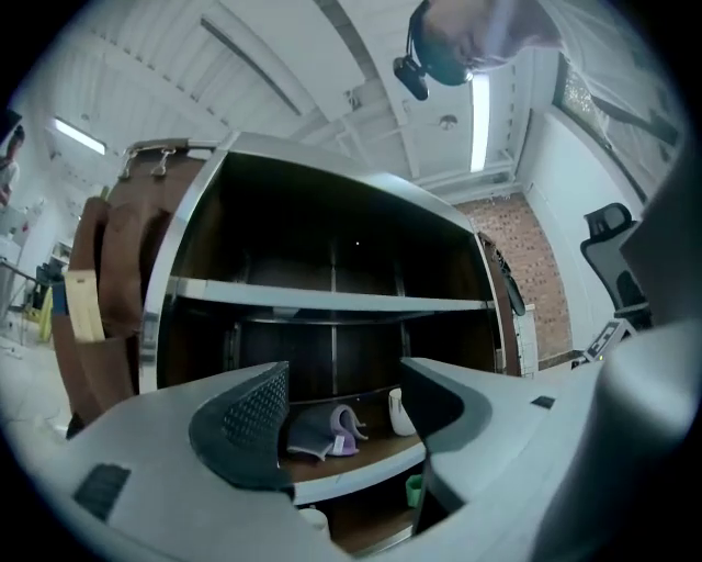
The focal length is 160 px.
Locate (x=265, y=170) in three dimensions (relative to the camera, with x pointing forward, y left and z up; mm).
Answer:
(272, 164, 213)

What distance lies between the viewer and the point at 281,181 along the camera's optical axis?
0.993 feet

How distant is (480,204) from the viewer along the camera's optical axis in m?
2.036

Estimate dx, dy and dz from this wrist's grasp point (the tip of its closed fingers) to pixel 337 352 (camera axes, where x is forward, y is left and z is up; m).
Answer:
(0.516, 0.057, -0.242)

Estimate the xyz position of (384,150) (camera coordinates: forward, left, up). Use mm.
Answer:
(1891, -473, 1733)

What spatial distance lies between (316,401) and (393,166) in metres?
2.757

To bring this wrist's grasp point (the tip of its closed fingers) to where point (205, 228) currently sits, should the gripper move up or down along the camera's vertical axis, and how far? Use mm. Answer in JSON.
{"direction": "up", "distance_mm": 142}

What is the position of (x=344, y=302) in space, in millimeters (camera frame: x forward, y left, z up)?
(249, 7, -36)

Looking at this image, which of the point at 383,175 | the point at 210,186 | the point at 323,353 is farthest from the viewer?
the point at 323,353

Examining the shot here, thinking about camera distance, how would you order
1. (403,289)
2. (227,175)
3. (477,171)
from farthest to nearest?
1. (477,171)
2. (403,289)
3. (227,175)

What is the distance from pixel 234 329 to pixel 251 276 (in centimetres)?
20.9

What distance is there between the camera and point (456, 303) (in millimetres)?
364

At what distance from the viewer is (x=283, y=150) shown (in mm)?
264

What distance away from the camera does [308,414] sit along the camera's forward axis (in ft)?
1.050

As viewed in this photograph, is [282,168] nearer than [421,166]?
Yes

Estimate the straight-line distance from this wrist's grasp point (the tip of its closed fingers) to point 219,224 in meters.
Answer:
0.392

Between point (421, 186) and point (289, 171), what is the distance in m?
2.505

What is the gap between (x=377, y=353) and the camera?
694mm

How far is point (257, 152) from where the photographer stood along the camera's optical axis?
241mm

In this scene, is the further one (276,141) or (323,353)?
(323,353)

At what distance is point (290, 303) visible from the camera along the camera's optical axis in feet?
0.711

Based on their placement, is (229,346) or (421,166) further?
(421,166)

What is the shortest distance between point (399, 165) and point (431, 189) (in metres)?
0.654

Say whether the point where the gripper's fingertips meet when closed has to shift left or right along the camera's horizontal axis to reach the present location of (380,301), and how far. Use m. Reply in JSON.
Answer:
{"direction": "right", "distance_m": 0.044}

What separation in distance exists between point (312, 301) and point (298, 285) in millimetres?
443

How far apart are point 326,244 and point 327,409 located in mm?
477

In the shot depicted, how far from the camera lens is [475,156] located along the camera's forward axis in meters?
1.419
